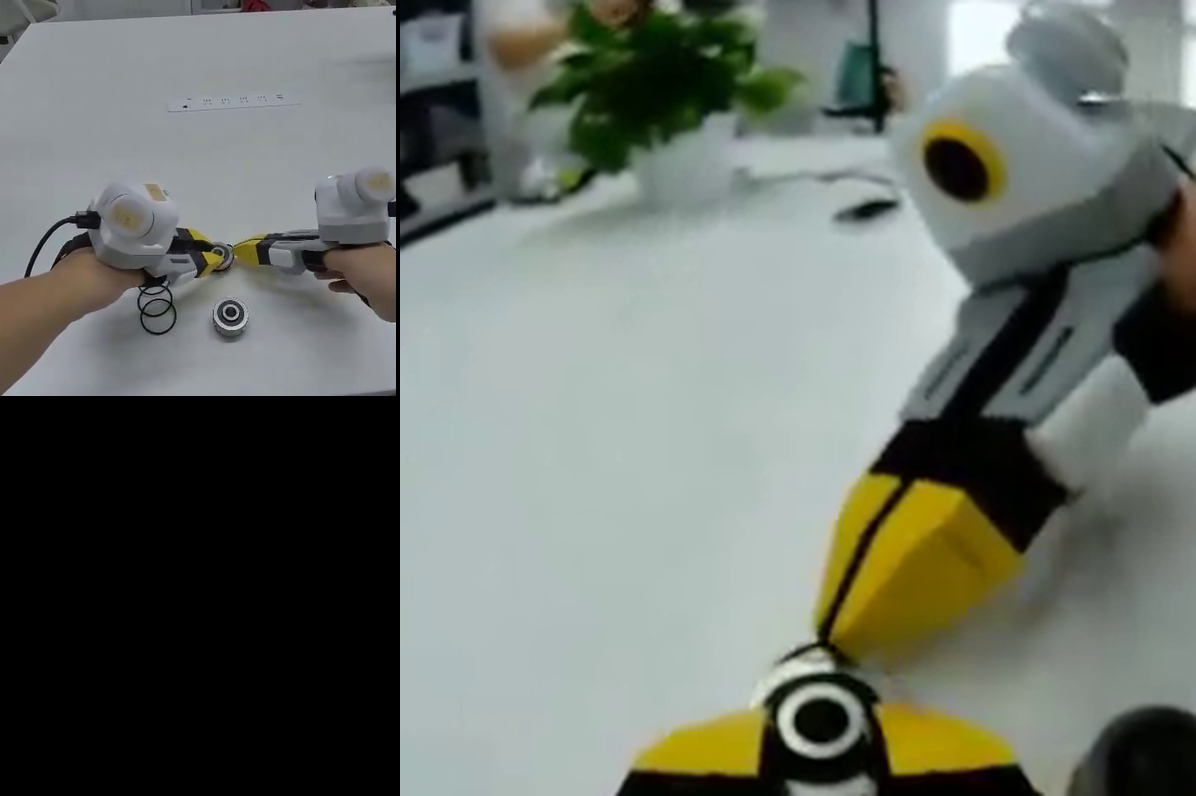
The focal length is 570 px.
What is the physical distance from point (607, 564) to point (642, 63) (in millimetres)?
654

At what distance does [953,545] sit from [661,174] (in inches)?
28.49

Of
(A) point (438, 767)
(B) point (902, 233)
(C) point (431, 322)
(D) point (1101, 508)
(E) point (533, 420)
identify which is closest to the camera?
(A) point (438, 767)

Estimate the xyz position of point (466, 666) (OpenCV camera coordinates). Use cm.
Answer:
(-10.6, 8.3, 14.6)

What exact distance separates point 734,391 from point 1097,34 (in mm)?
224

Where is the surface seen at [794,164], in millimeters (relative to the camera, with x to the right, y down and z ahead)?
(-10, -469, 1085)

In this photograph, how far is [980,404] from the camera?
164mm

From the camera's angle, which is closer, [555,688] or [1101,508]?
[555,688]

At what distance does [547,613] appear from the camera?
16.7cm

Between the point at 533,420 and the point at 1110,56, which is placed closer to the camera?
the point at 1110,56

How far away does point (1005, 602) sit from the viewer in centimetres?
16.3

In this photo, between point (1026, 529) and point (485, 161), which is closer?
point (1026, 529)

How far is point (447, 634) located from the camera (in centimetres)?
15.7

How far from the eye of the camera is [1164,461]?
21.7cm

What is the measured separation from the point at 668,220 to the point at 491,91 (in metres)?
1.858

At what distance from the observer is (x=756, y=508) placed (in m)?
0.209

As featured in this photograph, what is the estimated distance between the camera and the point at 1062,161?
13.2 centimetres

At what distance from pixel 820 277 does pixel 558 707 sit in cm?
35.9

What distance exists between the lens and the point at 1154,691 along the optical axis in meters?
0.126

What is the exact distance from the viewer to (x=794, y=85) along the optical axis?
0.681m

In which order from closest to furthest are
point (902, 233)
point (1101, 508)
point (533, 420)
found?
point (1101, 508) → point (533, 420) → point (902, 233)

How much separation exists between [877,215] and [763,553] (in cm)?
52.7

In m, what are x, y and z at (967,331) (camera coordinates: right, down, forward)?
(0.056, -0.023, 0.184)
